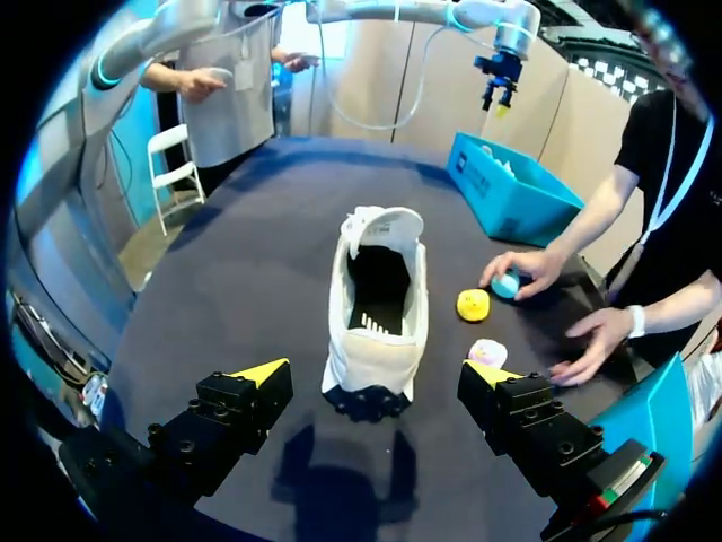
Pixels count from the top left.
Q1. how far away is the point at (407,247) from the camera in this shot
Report lengths in meters.
A1. That's 0.245 m.

Q2. What's the camera depth reading for the point at (381,203)? Report lengths in meters.
A2. About 0.485 m.

Q3. Estimate how far from the lens the point at (410,78) is. Report lengths in meters.
A3. Roughly 1.289 m.

Q4. Let me know the depth of the point at (283,123). Report lengths in meters.
A4. About 1.699 m.

